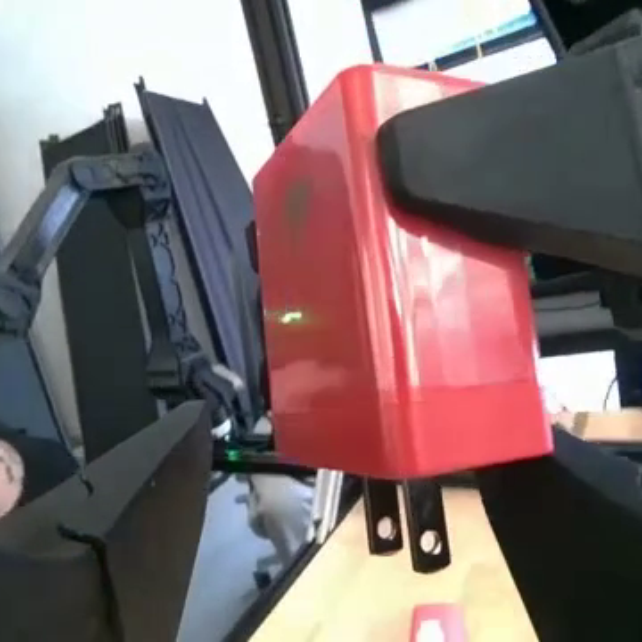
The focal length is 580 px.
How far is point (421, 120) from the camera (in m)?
0.081
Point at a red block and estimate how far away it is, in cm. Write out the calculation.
Position in the image: (395, 296)
Edge pixels: (360, 66), (418, 474)
Size in the image = √((418 − 360)² + (474 − 66)²) = 412 px
Actual size ≈ 5.9 cm
Depth = focal length × actual size / size in the image = 580 × 5.9 / 412 = 8.3 cm
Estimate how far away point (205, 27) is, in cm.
208.8
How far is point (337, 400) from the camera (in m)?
0.089
